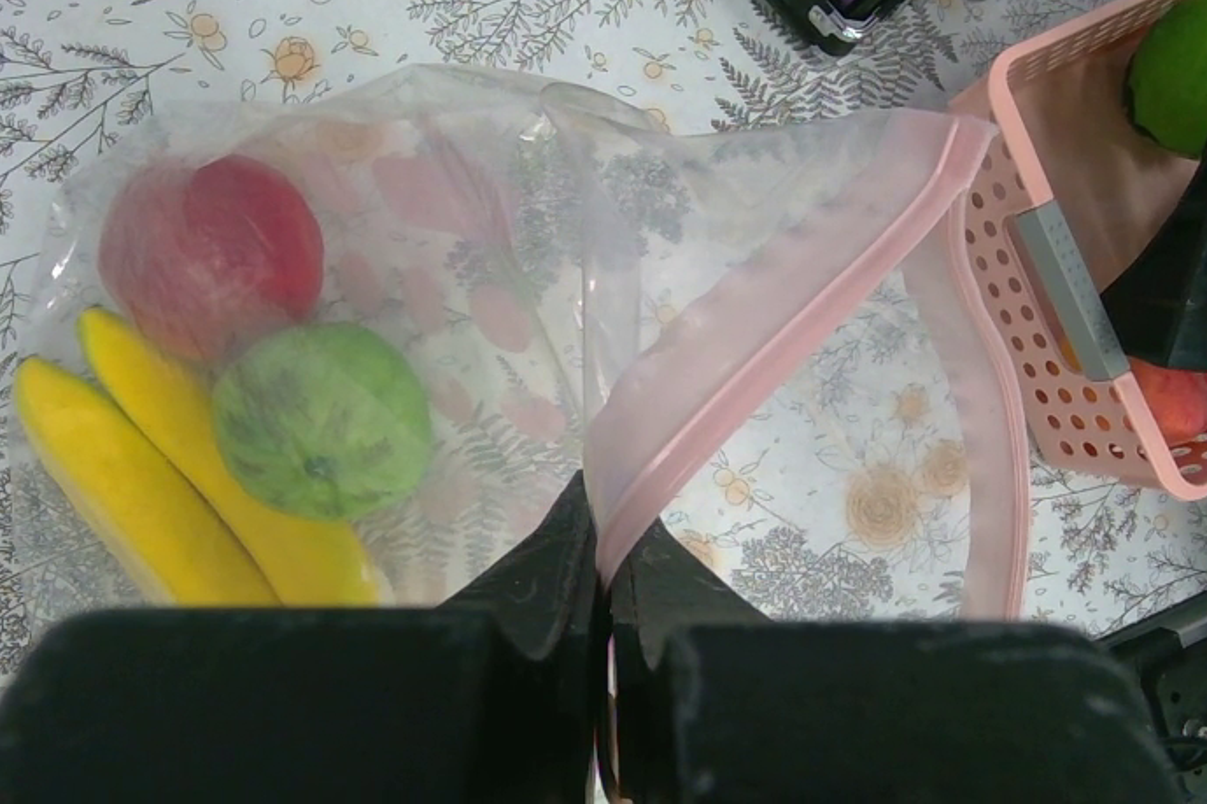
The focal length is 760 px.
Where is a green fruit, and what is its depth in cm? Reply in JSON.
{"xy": [321, 423], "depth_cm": 25.6}
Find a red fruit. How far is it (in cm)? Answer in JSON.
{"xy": [212, 242], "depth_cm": 25.8}
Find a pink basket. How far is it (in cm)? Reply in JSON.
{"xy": [1069, 155], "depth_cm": 41.2}
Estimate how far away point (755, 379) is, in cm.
10.7
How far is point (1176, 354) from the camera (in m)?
0.289
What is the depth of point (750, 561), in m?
0.362
